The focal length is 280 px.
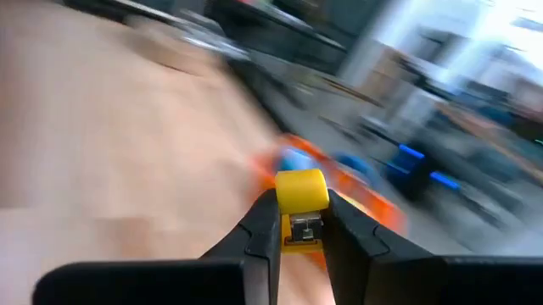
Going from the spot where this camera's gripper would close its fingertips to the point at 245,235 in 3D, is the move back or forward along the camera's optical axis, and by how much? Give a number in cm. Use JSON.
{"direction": "back", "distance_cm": 4.0}

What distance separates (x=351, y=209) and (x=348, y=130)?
3.462 m

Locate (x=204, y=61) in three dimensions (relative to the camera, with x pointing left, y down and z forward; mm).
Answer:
(135, -170, 508)

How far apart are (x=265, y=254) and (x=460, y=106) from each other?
342.3 centimetres

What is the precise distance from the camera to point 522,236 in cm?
265.0

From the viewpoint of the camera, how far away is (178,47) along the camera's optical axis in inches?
18.96

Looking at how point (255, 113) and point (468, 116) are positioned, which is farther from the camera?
point (468, 116)

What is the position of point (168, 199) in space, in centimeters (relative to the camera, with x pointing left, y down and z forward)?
(10.1, 4.3, 25.4)

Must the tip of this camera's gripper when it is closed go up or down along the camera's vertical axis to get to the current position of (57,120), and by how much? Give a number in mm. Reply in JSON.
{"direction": "up", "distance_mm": 50}

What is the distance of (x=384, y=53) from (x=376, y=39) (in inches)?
9.00

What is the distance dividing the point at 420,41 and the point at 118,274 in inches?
160.19

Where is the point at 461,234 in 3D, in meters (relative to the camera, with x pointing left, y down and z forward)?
(-1.652, 0.731, 2.451)

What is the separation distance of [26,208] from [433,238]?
2.587 meters

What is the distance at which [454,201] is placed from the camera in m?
2.572

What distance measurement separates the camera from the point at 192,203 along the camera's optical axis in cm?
26.4

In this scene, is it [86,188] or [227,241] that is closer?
[227,241]

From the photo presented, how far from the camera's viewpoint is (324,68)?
377.5cm

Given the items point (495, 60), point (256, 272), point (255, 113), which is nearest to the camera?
point (256, 272)

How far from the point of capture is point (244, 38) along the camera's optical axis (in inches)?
134.95

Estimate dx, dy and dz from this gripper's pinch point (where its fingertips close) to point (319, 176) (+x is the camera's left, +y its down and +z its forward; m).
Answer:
(-0.004, -0.010, -0.009)

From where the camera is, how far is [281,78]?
3.750 metres

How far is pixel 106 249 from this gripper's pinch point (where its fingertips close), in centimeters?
16.5

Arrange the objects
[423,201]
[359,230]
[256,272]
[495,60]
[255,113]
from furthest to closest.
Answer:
[495,60]
[423,201]
[255,113]
[359,230]
[256,272]

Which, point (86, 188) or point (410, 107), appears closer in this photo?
point (86, 188)

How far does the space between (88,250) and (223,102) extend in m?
0.322

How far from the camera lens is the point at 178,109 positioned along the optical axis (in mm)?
385

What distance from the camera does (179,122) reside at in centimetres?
36.2
